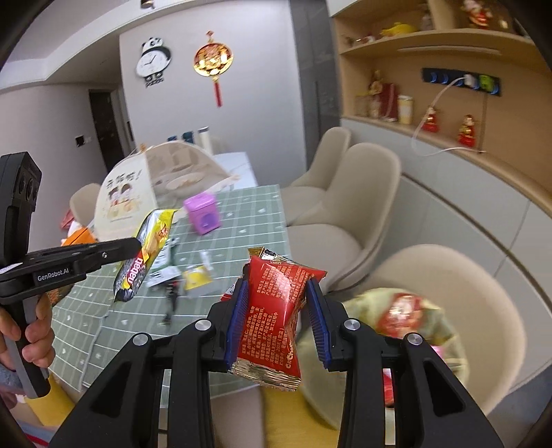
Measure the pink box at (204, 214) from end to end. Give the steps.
Actual span ≈ 10.7 cm
Endpoints: (196, 194), (211, 230)
Span in pixels = √((211 − 196)² + (230 − 194)²) = 39 px
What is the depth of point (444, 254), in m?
0.268
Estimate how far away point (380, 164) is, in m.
0.756
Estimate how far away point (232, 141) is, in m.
2.011
